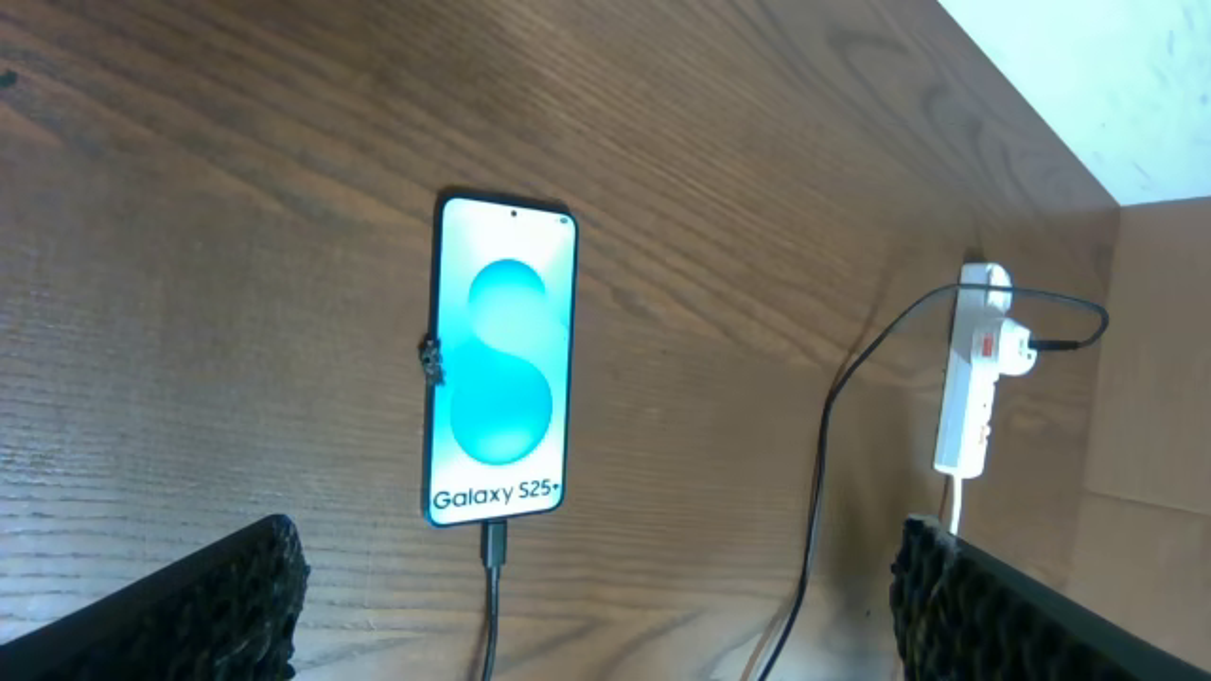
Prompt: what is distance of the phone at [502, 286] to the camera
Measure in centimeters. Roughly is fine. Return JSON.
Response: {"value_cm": 30}

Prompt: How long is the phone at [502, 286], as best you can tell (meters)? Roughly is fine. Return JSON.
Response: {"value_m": 0.16}

